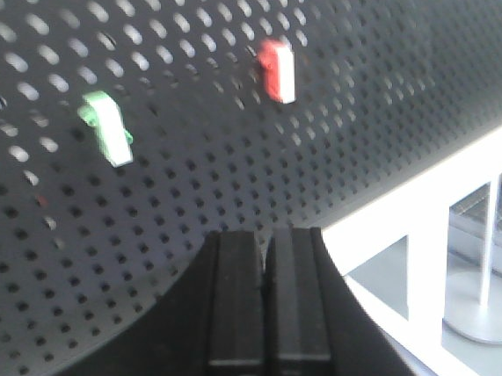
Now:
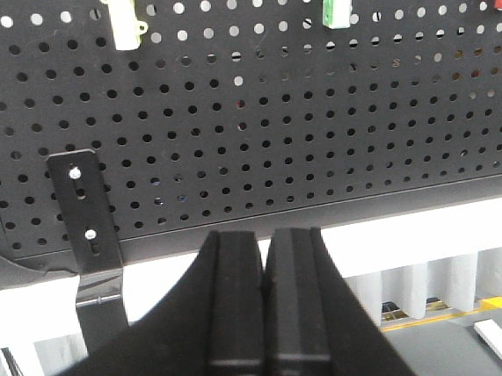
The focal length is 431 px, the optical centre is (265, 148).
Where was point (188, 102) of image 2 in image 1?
out of view
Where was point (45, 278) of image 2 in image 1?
out of view
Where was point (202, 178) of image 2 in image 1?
[8, 343]
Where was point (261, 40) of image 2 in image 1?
[38, 191]
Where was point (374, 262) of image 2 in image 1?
hidden
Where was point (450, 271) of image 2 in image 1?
hidden
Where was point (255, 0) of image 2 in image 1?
[19, 153]
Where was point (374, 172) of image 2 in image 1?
hidden
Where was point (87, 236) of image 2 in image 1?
out of view
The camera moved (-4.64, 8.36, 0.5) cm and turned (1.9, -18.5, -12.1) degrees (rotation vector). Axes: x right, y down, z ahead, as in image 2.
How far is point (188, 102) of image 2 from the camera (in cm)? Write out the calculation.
Match in image 1: out of view, so can't triangulate
Depth ≈ 28.1 cm
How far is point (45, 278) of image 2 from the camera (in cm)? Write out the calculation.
Match in image 1: out of view, so can't triangulate
Depth ≈ 30.4 cm
